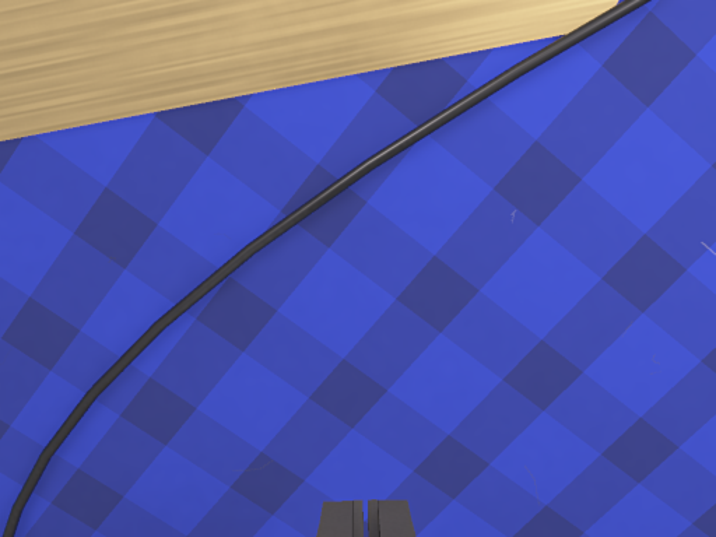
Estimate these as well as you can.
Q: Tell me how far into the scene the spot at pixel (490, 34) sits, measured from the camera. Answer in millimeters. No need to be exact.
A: 188
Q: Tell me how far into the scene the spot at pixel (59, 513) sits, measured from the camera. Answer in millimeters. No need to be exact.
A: 242
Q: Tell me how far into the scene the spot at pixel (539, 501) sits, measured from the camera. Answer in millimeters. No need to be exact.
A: 238
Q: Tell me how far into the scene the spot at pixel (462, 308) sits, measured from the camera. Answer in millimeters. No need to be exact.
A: 215
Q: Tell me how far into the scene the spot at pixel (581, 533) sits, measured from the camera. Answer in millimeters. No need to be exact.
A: 242
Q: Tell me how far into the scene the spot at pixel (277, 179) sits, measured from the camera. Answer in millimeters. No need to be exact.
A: 203
